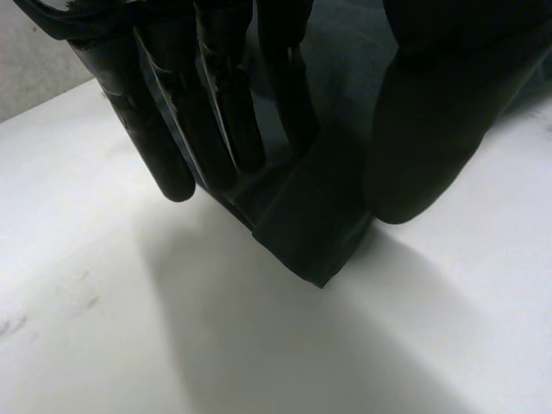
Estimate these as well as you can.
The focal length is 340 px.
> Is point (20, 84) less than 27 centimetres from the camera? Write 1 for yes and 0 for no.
0
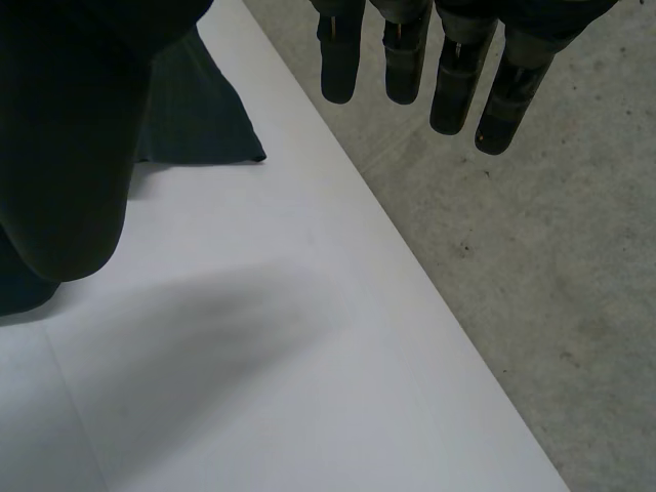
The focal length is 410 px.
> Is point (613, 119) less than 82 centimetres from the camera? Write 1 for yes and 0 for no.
1
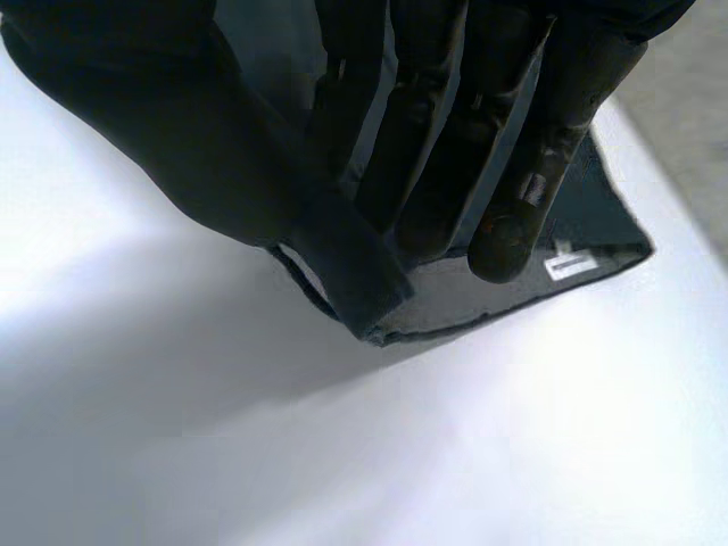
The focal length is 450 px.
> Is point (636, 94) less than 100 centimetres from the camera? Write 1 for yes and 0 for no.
1
